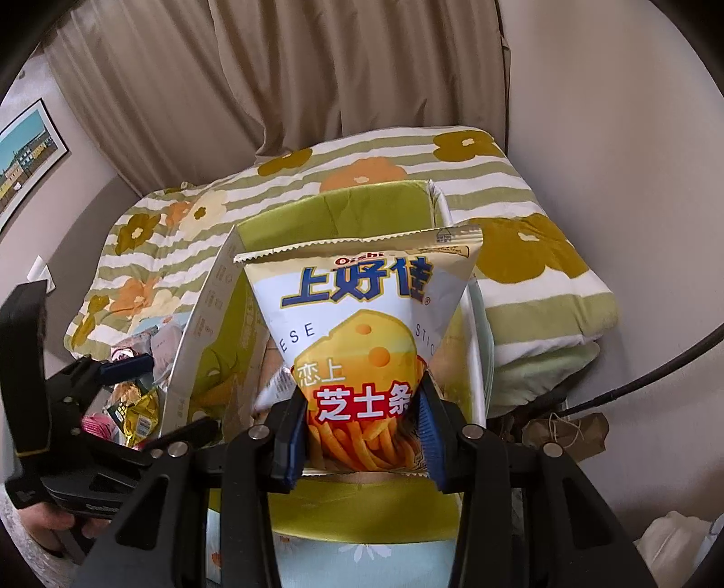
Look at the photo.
Q: Depth to the spot at (291, 206), please. No need to be exact.
A: 12 inches
Q: depth check: the spot at (399, 464) vs the spot at (290, 220), which is farther
A: the spot at (290, 220)
Q: What's the camera depth reading for the spot at (337, 75)? No need to be exact.
A: 35 inches
Q: From this vantage point, how far off is the spot at (439, 327)? No need to be exact.
A: 5 inches
Q: Which has the lower depth value, the spot at (369, 348) or the spot at (583, 357)?
A: the spot at (369, 348)
Q: what's the real distance the spot at (337, 75) to the spot at (369, 348)
No need to be exact.
A: 51 inches
